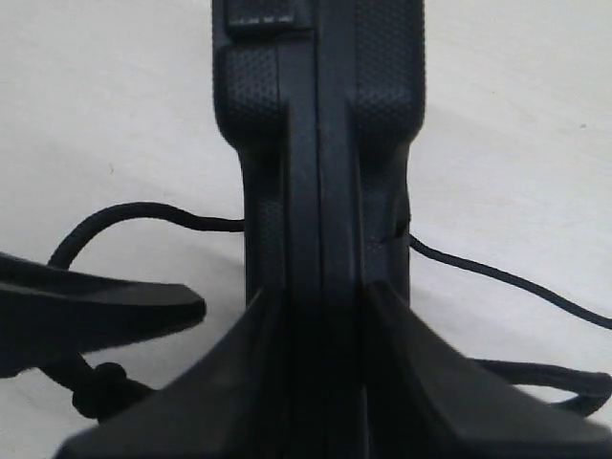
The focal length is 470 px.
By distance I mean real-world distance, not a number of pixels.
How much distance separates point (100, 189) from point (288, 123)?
25.8 cm

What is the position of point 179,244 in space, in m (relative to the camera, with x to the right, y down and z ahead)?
(-0.088, 0.023, 0.329)

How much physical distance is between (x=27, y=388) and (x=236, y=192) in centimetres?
20.0

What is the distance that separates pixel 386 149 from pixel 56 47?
303mm

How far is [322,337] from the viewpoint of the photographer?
0.354 feet

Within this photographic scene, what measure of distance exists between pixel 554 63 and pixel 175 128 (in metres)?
0.263

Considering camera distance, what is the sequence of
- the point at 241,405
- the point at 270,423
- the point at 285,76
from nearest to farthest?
the point at 241,405, the point at 270,423, the point at 285,76

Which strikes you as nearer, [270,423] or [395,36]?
[270,423]

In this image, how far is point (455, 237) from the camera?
324mm

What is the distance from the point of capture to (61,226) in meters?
0.332

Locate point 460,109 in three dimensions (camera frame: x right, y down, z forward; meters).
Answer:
(0.107, -0.070, 0.325)

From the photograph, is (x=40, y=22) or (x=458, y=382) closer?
(x=458, y=382)

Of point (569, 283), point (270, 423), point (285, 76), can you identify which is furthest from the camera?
point (569, 283)

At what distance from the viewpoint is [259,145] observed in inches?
4.82

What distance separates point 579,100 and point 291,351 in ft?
1.002

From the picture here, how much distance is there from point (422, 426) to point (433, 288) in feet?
0.889

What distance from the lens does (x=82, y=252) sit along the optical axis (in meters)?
0.331

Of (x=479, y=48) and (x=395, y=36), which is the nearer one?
(x=395, y=36)

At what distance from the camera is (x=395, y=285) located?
0.141 m

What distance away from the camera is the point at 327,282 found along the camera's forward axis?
4.28 inches

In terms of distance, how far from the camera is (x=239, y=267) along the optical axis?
0.328 m

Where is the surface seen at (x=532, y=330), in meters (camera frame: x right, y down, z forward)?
(0.154, 0.080, 0.322)

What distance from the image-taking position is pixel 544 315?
1.056 feet
